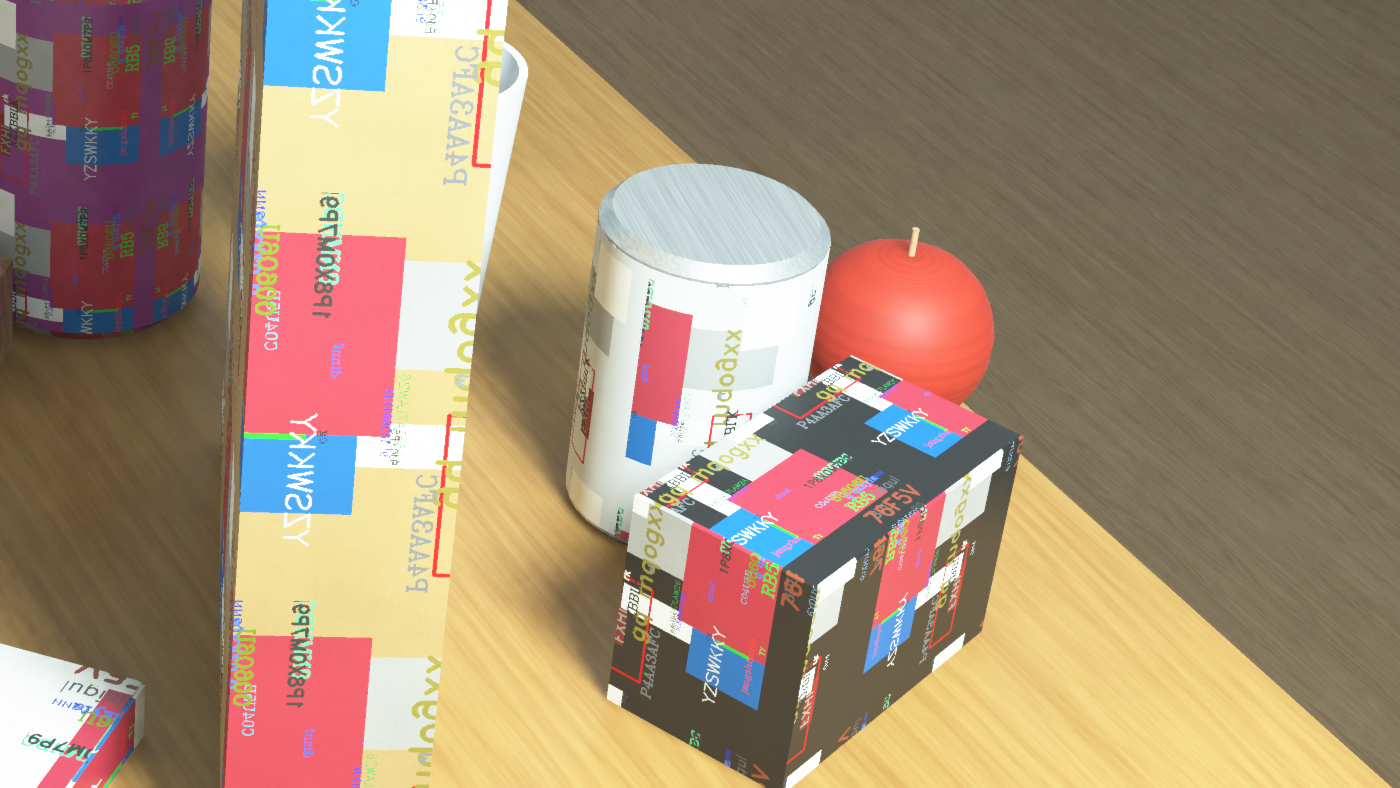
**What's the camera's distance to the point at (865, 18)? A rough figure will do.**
126 in

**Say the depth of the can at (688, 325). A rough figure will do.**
37 in

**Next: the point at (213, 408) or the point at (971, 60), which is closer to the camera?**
the point at (213, 408)

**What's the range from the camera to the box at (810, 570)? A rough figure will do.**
34 in

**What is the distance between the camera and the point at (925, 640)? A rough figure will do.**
37 in

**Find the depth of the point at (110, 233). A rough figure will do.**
40 in

